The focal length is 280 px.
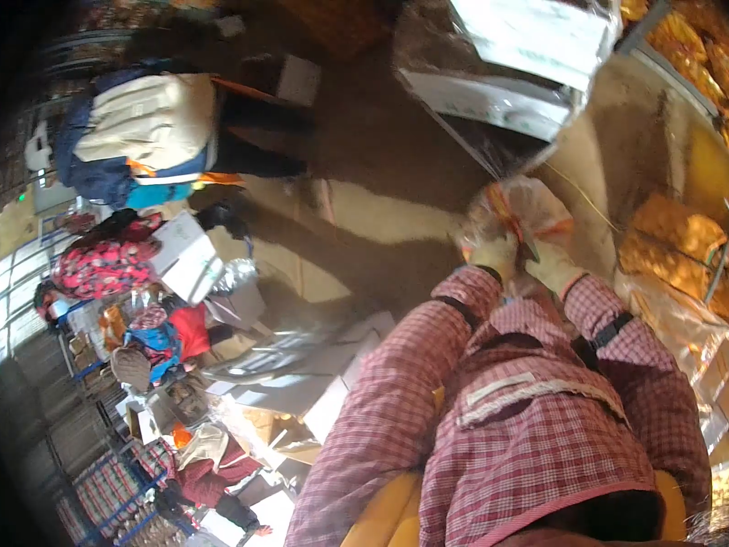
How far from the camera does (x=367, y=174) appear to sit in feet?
3.93

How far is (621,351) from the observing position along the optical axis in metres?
0.25

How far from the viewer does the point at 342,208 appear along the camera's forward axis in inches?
52.23

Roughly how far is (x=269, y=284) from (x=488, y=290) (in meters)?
1.50

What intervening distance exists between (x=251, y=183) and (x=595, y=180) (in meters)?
1.76

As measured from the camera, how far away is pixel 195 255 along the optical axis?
1.07m

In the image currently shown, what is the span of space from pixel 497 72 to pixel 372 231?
89.9 centimetres

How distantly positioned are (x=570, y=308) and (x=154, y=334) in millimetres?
1770

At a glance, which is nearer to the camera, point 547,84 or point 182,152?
point 547,84

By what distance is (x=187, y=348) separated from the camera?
5.025 feet

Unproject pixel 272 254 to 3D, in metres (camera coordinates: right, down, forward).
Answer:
(-0.558, -0.117, 1.626)

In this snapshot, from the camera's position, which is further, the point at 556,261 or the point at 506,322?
the point at 506,322

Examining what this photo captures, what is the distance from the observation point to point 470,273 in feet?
1.40

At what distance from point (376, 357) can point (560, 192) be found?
3.246 feet

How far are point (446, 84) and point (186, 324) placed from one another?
6.218 ft

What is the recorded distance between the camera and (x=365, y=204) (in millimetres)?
1261

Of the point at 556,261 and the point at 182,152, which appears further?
the point at 182,152

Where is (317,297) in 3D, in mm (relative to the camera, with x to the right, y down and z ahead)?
(-263, 129, 1538)

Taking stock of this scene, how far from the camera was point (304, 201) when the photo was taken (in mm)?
1408

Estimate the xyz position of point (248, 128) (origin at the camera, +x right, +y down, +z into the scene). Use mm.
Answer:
(-471, -567, 934)

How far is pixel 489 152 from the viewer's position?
734mm
